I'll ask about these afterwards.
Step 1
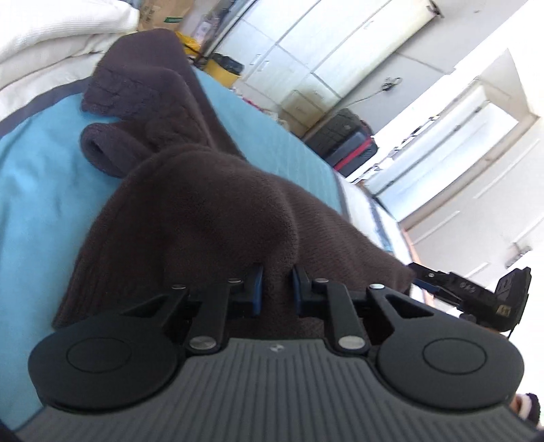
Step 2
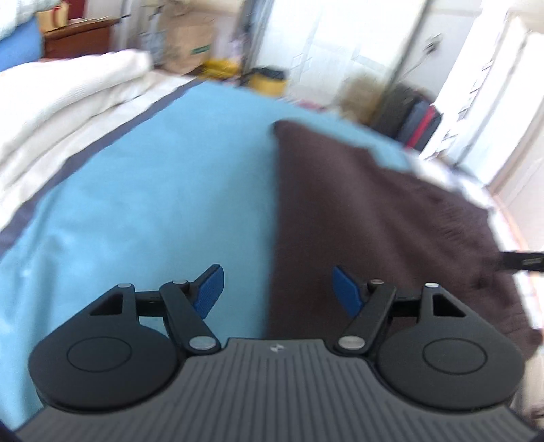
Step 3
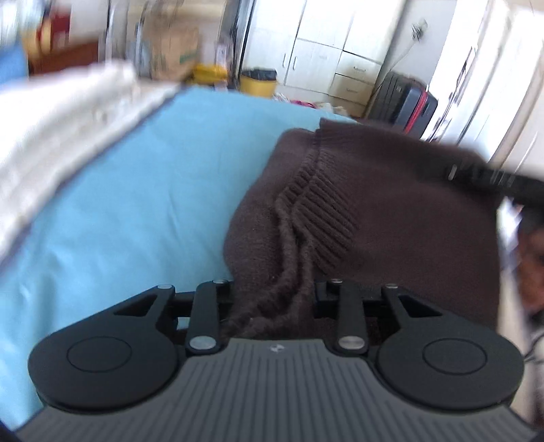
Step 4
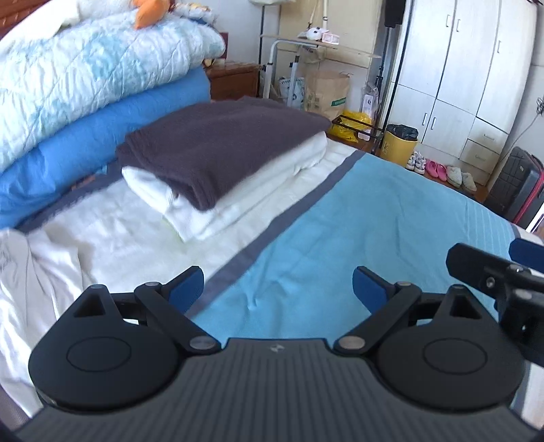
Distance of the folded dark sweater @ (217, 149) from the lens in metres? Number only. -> 0.32
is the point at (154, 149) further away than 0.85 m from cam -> nope
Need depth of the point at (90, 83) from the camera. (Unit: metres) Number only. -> 0.32
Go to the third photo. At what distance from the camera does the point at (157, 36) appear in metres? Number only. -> 1.04
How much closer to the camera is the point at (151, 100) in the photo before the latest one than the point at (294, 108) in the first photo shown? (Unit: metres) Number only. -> 1.50
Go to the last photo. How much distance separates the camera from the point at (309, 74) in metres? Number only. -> 1.39
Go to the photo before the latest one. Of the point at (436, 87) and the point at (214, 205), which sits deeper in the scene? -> point at (436, 87)
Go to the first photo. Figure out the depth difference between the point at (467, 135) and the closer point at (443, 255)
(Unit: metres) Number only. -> 0.45
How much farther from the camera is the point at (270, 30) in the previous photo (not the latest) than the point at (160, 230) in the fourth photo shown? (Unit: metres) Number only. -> 1.00
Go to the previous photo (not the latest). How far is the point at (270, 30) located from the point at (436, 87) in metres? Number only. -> 1.11
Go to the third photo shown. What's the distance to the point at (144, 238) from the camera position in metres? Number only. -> 0.22
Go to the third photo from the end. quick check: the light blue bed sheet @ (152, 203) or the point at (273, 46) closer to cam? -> light blue bed sheet @ (152, 203)
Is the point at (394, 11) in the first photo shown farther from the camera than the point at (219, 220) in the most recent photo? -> yep
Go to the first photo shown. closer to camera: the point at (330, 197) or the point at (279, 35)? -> point at (330, 197)
